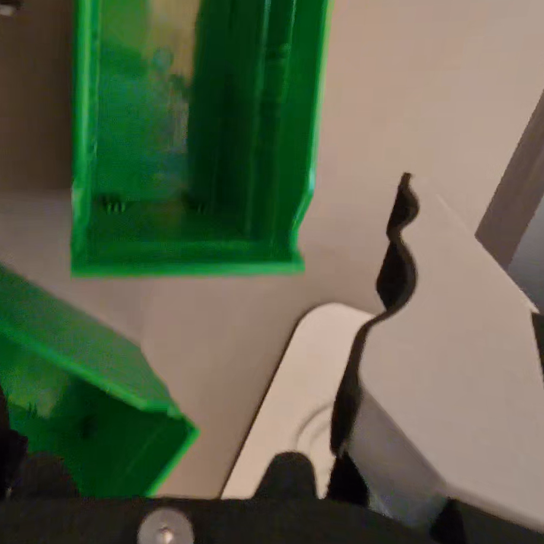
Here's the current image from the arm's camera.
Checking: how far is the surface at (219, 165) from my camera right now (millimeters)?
About 296 mm.
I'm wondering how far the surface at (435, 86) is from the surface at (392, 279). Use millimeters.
About 319 mm.
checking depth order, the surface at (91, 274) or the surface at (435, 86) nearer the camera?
The surface at (91, 274).
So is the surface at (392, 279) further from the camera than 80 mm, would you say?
Yep.
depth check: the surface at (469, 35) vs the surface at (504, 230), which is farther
The surface at (504, 230).
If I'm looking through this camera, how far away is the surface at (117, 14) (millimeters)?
About 249 mm.
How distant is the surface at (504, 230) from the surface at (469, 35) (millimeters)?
About 165 mm.
